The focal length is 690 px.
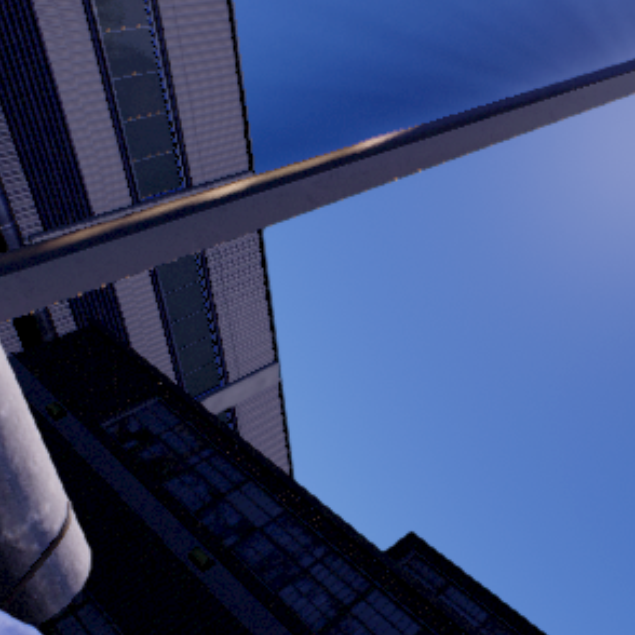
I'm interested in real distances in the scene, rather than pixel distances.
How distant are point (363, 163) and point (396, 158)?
0.76 ft

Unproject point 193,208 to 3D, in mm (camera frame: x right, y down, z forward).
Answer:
(-500, -439, 3150)

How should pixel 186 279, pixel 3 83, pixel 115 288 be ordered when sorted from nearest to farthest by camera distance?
pixel 3 83 < pixel 115 288 < pixel 186 279

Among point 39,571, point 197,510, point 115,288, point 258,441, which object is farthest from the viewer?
point 258,441

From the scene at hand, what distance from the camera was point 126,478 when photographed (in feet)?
49.4

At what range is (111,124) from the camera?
21616 millimetres

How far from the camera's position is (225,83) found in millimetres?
23370

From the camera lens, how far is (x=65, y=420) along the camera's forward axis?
16841mm

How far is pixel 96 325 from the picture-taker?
20.0 metres

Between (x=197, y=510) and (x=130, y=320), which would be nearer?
(x=197, y=510)

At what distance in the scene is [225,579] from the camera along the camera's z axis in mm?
12572

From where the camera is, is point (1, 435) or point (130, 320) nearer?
point (1, 435)

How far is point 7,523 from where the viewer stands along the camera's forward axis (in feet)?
30.7

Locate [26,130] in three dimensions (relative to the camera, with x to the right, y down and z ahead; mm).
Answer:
(-7351, -4674, 20315)

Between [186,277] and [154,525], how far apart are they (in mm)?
12672

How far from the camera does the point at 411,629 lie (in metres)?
11.4

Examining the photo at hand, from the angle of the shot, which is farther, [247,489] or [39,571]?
[247,489]

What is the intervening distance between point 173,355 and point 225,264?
3.75 meters

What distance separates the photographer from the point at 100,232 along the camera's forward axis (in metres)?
2.98

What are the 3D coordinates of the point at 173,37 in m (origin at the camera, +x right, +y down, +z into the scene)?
(-3.86, -7.79, 21.84)

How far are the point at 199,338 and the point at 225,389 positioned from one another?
255 cm

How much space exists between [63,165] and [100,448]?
9031 mm

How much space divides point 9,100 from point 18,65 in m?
0.87
